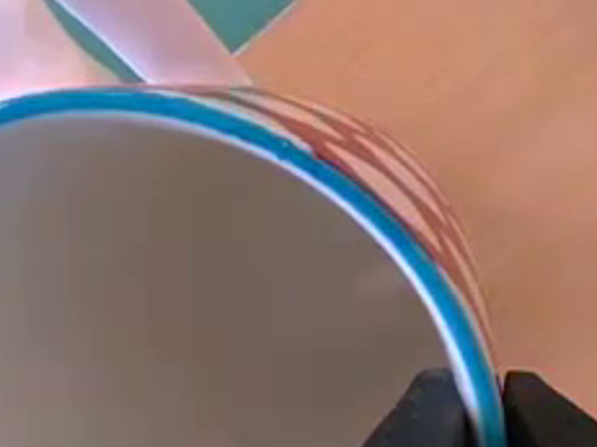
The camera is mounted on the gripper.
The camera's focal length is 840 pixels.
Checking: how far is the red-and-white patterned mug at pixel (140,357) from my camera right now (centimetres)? 14.0
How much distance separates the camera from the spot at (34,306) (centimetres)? 12.9
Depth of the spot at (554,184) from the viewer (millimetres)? 212
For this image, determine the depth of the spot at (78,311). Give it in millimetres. 134
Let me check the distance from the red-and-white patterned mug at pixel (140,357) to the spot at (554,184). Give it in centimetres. 12.1
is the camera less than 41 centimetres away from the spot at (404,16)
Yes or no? Yes
